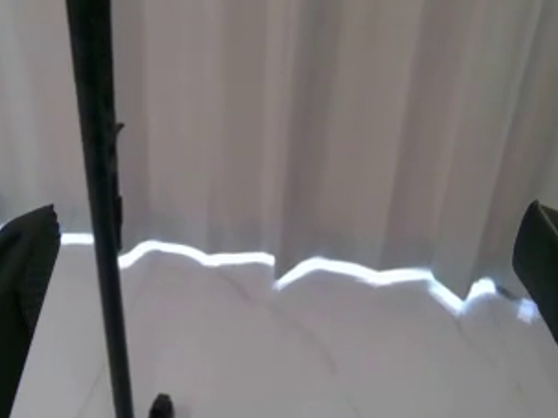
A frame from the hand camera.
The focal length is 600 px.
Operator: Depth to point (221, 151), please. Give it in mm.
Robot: 1342 mm.
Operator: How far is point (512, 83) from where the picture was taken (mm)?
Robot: 1192 mm.
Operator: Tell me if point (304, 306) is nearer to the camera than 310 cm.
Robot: Yes.
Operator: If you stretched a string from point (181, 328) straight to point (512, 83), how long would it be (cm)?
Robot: 82.1 cm.
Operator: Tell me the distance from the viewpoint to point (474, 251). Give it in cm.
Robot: 134.3 cm.
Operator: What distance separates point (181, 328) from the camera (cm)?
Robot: 124.0 cm.
